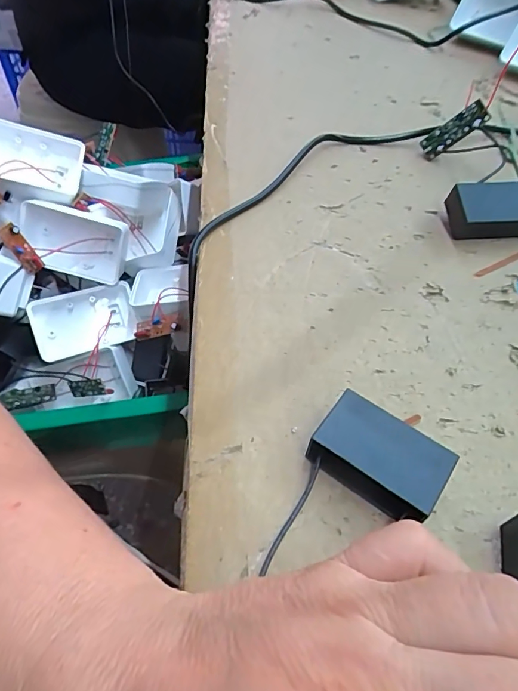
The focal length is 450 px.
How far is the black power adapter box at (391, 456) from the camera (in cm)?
17.4
